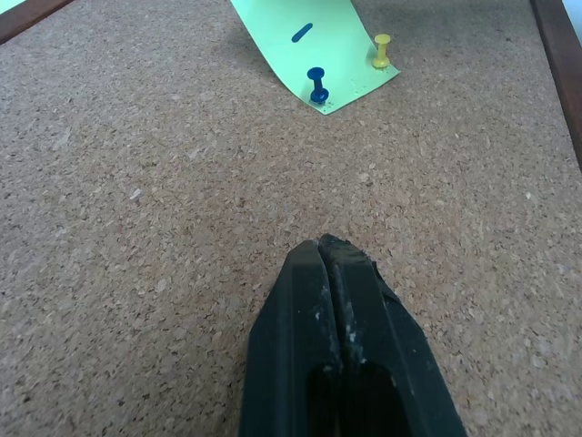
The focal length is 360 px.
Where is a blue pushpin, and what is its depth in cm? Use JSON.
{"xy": [318, 86], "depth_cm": 14.3}
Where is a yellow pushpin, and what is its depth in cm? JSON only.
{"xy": [382, 49], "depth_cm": 16.6}
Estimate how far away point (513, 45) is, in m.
0.191
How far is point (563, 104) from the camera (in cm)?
16.0
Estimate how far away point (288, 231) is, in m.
0.111
